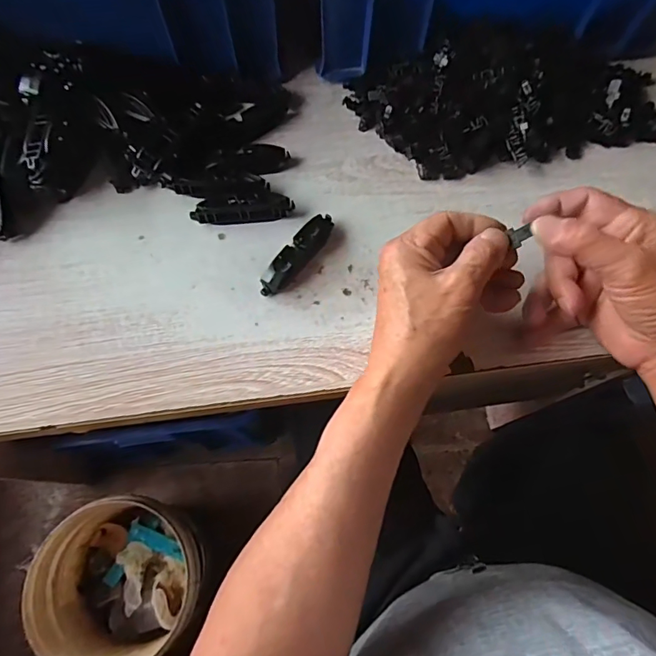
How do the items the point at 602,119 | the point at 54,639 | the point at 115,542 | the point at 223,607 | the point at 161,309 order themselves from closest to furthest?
1. the point at 223,607
2. the point at 161,309
3. the point at 602,119
4. the point at 54,639
5. the point at 115,542

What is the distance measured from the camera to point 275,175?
15.98 inches

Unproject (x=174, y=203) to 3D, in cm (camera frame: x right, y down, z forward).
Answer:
(-12.9, -10.5, 39.7)

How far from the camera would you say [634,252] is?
10.86 inches

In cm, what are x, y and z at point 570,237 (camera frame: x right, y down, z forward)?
(14.8, -5.6, 28.9)

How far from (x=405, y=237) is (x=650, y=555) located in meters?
0.535

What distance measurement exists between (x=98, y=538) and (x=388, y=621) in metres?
0.765

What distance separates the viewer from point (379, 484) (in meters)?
0.304

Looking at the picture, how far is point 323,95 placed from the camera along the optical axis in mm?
438

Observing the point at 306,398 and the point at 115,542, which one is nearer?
the point at 306,398

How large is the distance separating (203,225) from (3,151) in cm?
15.7

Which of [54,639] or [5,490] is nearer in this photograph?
[54,639]

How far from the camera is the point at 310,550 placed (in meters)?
0.276

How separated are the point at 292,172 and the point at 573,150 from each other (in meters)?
0.247

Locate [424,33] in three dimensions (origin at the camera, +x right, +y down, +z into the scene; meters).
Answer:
(0.082, -0.251, 0.404)

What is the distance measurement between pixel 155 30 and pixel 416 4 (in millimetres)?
214

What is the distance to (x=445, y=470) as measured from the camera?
3.472ft

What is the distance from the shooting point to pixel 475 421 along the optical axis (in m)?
1.097

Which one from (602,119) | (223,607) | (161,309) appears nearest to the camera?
(223,607)

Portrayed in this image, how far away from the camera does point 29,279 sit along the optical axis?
0.375 metres

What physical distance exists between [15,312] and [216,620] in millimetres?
268

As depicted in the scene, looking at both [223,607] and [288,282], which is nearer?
[223,607]

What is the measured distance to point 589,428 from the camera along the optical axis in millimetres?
626
